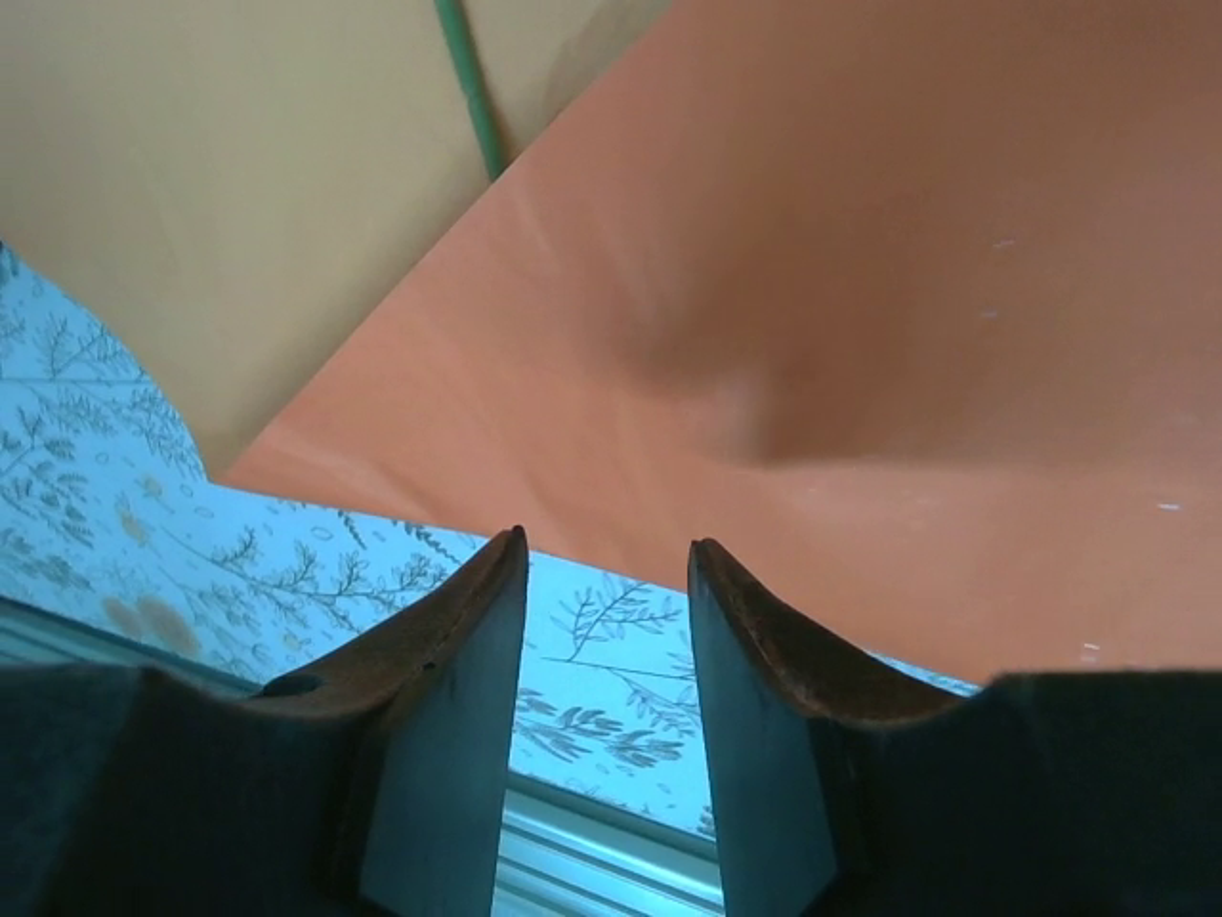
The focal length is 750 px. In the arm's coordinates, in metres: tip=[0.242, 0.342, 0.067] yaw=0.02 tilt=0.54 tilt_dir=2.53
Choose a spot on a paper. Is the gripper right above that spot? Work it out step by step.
Paper: at (846, 295)
Spot straight below the gripper: (700, 432)
Error right in the image: about 0.030 m
Error up in the image: about 0.040 m
Image right, in the arm's axes = (cos(yaw), sin(yaw)) = (cos(0.02), sin(0.02)) = (1.000, 0.020)
Image up, in the arm's axes = (-sin(yaw), cos(yaw)) = (-0.020, 1.000)
Move = error right * image right + error up * image up = 0.030 * (1.000, 0.020) + 0.040 * (-0.020, 1.000) = (0.029, 0.041) m
Target = tip + move = (0.242, 0.342) + (0.029, 0.041) = (0.271, 0.383) m
Distance to move = sqrt(0.029^2 + 0.041^2) = 0.050 m
Lined up (within 0.02 m)? 0.050 >= 0.02, so no
